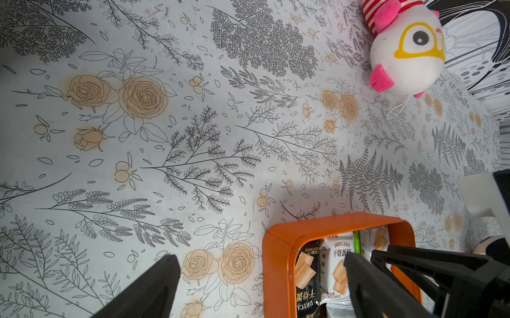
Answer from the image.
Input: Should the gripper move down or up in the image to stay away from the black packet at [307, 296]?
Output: Up.
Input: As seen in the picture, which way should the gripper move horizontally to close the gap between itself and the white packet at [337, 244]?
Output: Right.
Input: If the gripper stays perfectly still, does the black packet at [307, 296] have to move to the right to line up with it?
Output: No.
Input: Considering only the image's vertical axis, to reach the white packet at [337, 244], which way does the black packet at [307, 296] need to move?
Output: Up.
